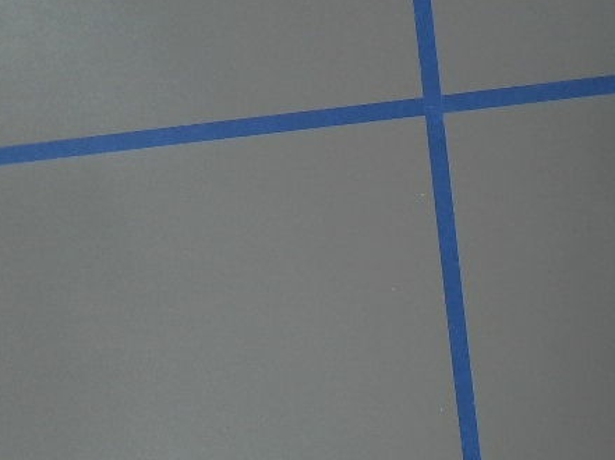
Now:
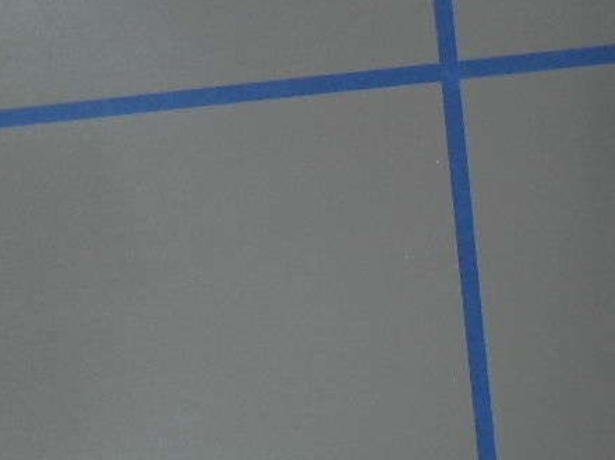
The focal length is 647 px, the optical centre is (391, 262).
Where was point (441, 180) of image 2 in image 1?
[426, 212]
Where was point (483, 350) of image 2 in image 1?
[469, 378]
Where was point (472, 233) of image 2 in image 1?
[457, 263]
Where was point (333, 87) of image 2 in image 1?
[320, 122]
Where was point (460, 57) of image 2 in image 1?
[444, 92]
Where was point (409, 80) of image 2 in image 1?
[393, 114]
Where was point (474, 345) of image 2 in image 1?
[461, 372]
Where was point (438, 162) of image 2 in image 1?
[423, 194]
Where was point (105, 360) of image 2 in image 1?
[99, 391]
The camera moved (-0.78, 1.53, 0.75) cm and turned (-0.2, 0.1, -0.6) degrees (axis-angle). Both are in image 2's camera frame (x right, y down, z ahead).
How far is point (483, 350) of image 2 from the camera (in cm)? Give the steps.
In image 1: (469, 378)
Lens distortion: small
Corrected for the turn = (469, 378) rotated by (0.2, -0.1, 0.6) degrees = (467, 376)
Shift in y = 376 - 350 = 26 px
Pixels from centre = 376 - 262 = 114 px
Depth = (focal length * move down - pixels from centre * move ahead) / shift = (647 * 1.53 - 114 * 0.75) / 26 = (989.91 - 85.5) / 26 = 904.41 / 26 = 34.8 cm
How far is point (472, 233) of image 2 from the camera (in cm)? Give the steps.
In image 1: (457, 263)
Lens distortion: small
Corrected for the turn = (457, 263) rotated by (0.2, -0.1, 0.6) degrees = (456, 261)
Shift in y = 261 - 233 = 28 px
Pixels from centre = 261 - 262 = -1 px
Depth = (focal length * move down - pixels from centre * move ahead) / shift = (647 * 1.53 - (-1) * 0.75) / 28 = (989.91 - (-0.75)) / 28 = 990.66 / 28 = 35.4 cm
